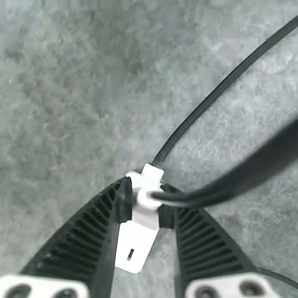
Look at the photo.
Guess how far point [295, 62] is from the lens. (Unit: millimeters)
138 millimeters
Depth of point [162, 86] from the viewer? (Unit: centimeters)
14.0 centimeters
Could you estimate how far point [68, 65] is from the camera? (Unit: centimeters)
13.8 centimeters
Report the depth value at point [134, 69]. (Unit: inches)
5.5 inches
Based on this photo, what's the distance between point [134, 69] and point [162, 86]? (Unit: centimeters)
1.6 centimeters
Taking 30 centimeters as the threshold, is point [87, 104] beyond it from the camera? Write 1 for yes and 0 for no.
0
